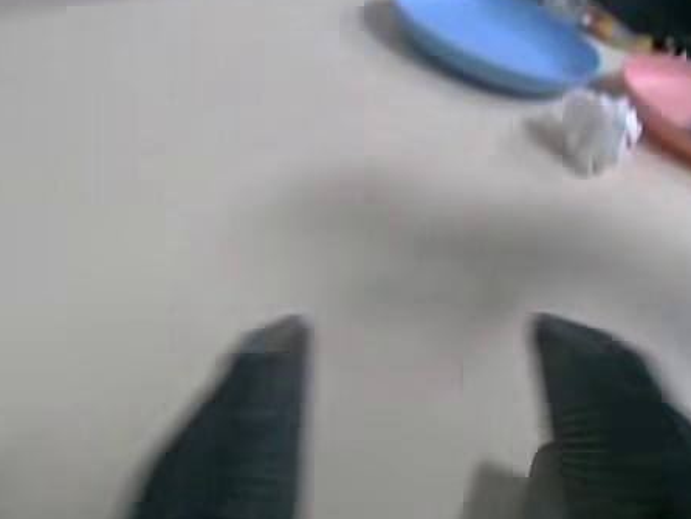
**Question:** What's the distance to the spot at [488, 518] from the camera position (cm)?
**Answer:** 20.4 cm

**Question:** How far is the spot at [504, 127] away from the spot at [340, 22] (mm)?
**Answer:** 174 mm

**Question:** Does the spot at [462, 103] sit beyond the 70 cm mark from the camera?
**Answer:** no

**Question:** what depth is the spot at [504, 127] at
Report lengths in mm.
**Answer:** 439 mm

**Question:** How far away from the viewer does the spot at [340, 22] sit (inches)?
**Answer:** 20.3 in

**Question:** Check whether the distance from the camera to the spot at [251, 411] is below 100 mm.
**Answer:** yes

